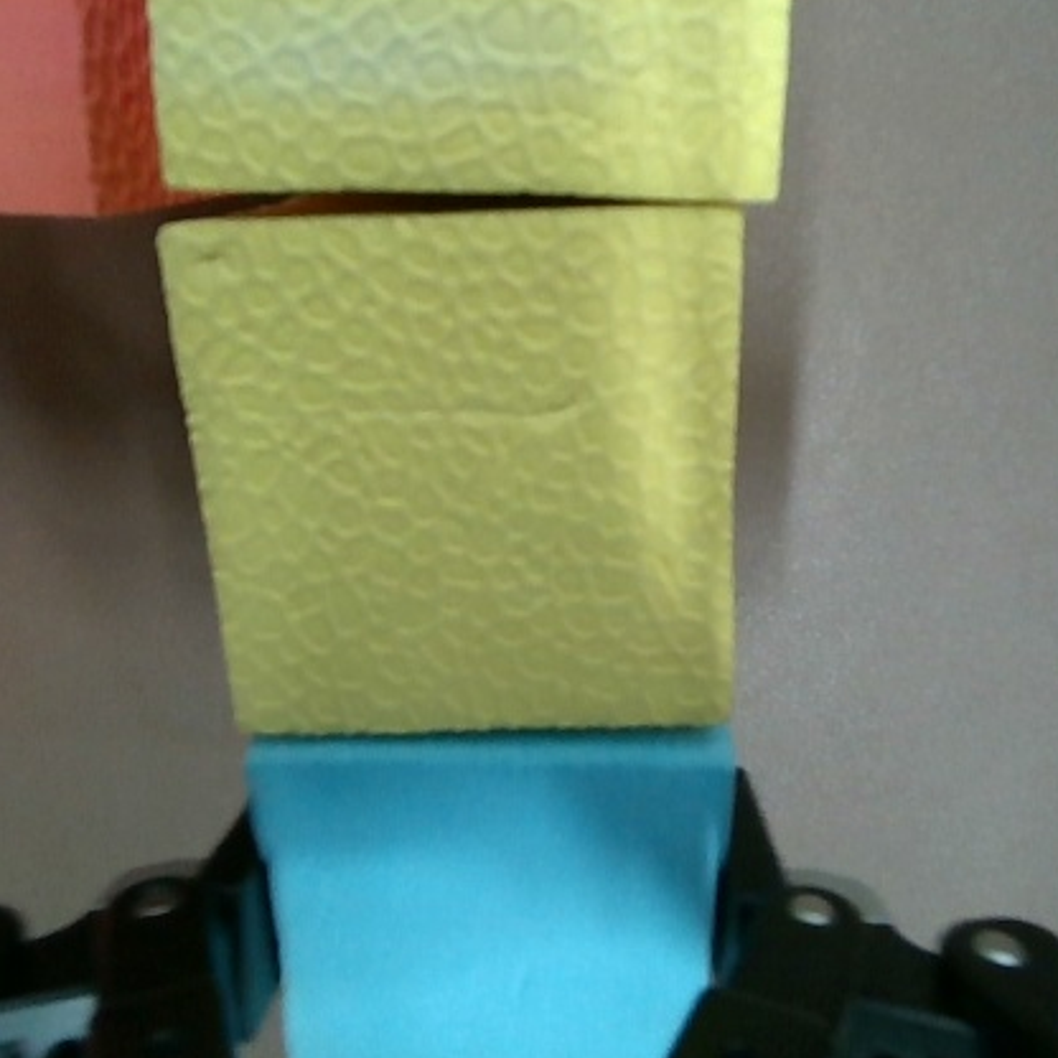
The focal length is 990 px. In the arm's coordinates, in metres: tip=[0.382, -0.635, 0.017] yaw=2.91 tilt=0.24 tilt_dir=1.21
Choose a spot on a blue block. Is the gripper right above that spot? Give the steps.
Blue block: pixel (492, 893)
Spot straight below the gripper: (510, 843)
Gap right in the picture ≈ 0.001 m
Gap up in the picture ≈ 0.020 m, after correcting for the viewing angle (in raw pixels, the point is below the landing spot)
Picture right, in the arm's axes = (cos(yaw), sin(yaw)) = (cos(2.91), sin(2.91)) = (-0.973, 0.230)
Picture up, in the arm's axes = (-sin(yaw), cos(yaw)) = (-0.230, -0.973)
Move = gap right · picture right + gap up · picture up = 0.001 · (-0.973, 0.230) + 0.020 · (-0.230, -0.973) = (-0.006, -0.019) m
Target = tip + move = (0.382, -0.635) + (-0.006, -0.019) = (0.376, -0.654) m
Distance to move = √((-0.006)² + (-0.019)²) = 0.01992 m
Lined up (within 0.02 m)? 0.01992 < 0.02, so yes
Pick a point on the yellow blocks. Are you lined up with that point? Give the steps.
Yellow blocks: pixel (451, 464)
Spot straight below the gripper: (510, 843)
Gap right in the picture ≈ 0.000 m
Gap up in the picture ≈ 0.078 m
Picture right, in the arm's axes = (cos(yaw), sin(yaw)) = (cos(2.91), sin(2.91)) = (-0.973, 0.230)
Picture up, in the arm's axes = (-sin(yaw), cos(yaw)) = (-0.230, -0.973)
Move = gap right · picture right + gap up · picture up = 0.000 · (-0.973, 0.230) + 0.078 · (-0.230, -0.973) = (-0.018, -0.076) m
Target = tip + move = (0.382, -0.635) + (-0.018, -0.076) = (0.364, -0.711) m
Distance to move = √((-0.018)² + (-0.076)²) = 0.078 m
Lined up (within 0.02 m)? 0.078 ≥ 0.02, so no
